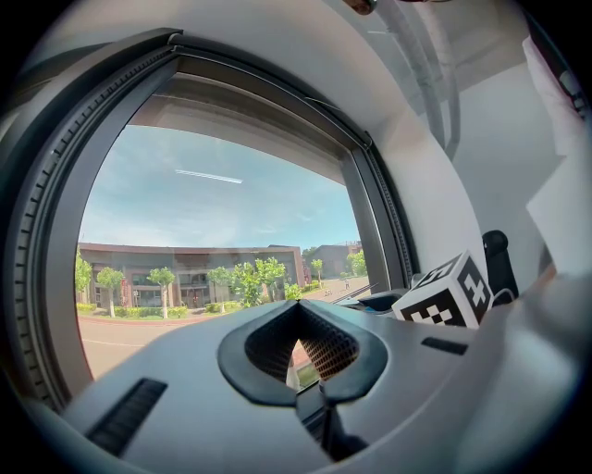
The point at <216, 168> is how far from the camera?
roughly 343 mm

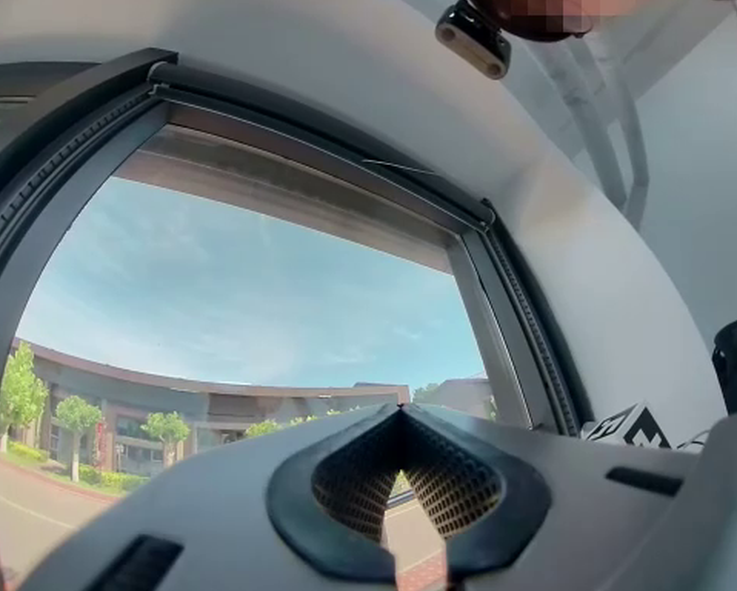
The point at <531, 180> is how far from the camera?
roughly 505 mm

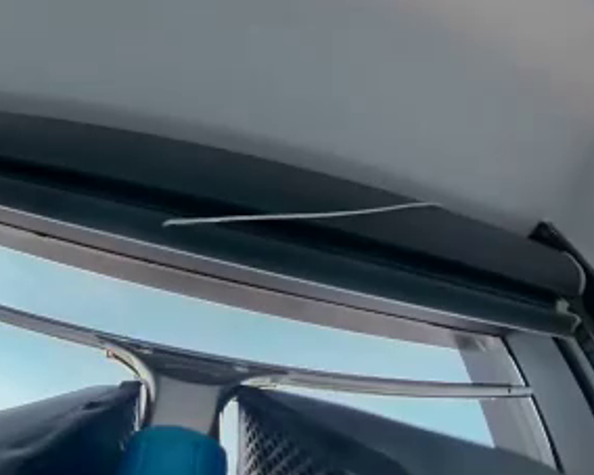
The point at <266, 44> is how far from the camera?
roughly 249 mm

